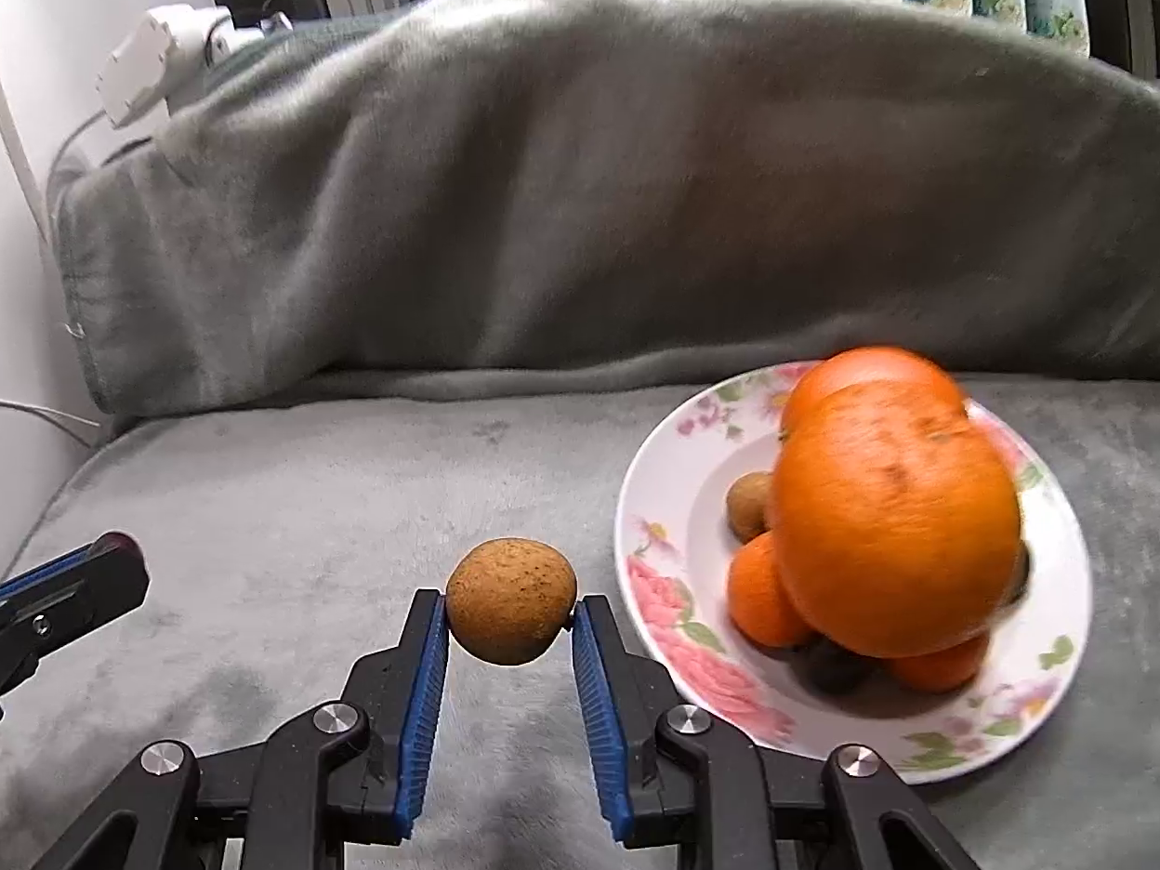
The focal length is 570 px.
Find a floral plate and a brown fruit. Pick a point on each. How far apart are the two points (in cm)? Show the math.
Floral plate: at (673, 543), depth ≈ 18.7 cm
Brown fruit: at (512, 593), depth ≈ 11.4 cm
Gap in the image plane ≈ 5.6 cm
Depth gap = 18.7 − 11.4 = 7.3 cm
Straight-line distance = √(gap in the image plane² + depth gap²) = √(5.6² + 7.3²) = 9.2 cm
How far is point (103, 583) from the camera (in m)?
0.13
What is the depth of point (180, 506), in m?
0.30
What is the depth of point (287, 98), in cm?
22.3
